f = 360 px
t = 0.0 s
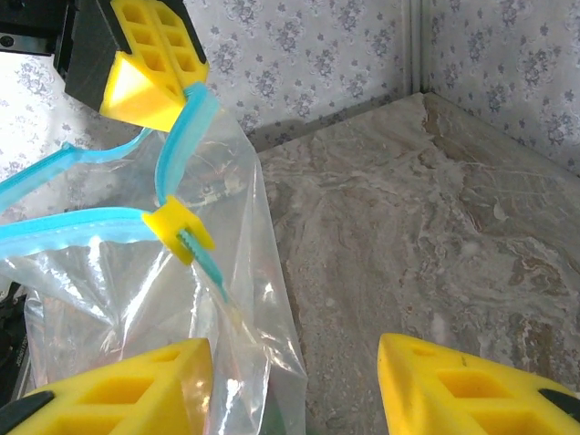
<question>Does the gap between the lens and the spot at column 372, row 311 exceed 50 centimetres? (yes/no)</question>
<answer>No.</answer>
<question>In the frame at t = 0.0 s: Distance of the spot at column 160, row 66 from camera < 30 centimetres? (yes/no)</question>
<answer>Yes.</answer>
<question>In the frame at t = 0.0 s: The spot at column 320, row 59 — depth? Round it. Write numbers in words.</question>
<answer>Sixty-six centimetres.</answer>
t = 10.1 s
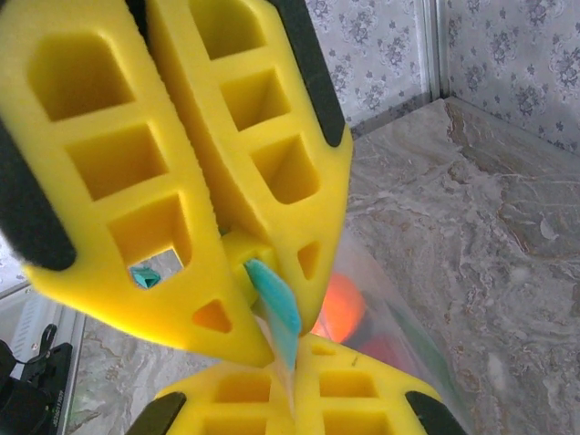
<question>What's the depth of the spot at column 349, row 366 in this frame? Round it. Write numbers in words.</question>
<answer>Seven centimetres.</answer>
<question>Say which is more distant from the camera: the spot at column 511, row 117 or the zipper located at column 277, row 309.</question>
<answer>The spot at column 511, row 117.</answer>
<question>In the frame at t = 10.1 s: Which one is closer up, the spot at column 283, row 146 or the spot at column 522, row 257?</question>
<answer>The spot at column 283, row 146.</answer>
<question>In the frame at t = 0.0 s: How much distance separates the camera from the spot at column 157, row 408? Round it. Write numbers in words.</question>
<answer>Six centimetres.</answer>
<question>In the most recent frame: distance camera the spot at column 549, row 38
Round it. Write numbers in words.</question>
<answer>Forty-four centimetres.</answer>
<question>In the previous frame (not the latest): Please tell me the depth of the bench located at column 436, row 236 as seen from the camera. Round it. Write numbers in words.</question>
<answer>Forty-three centimetres.</answer>
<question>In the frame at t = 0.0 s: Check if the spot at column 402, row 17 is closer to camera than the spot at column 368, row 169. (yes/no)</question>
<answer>No.</answer>
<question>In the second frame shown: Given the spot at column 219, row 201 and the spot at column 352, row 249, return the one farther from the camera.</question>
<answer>The spot at column 352, row 249.</answer>
